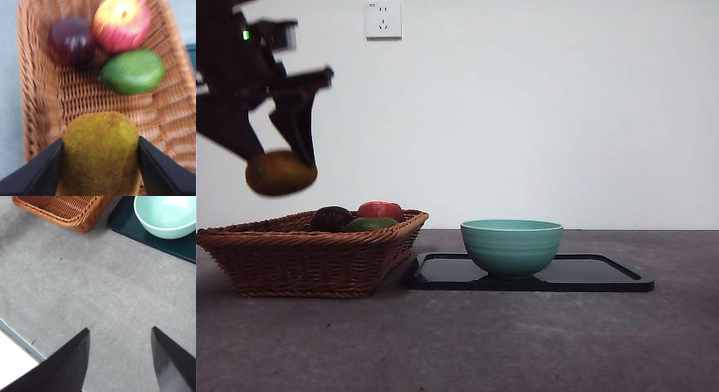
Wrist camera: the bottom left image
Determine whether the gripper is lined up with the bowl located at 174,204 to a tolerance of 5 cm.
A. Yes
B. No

B.

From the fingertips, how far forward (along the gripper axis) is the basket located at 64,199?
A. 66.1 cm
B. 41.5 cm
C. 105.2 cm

B.

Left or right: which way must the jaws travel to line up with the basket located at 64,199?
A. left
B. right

A.

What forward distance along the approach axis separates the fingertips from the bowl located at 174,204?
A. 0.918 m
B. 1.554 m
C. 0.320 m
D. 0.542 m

C.

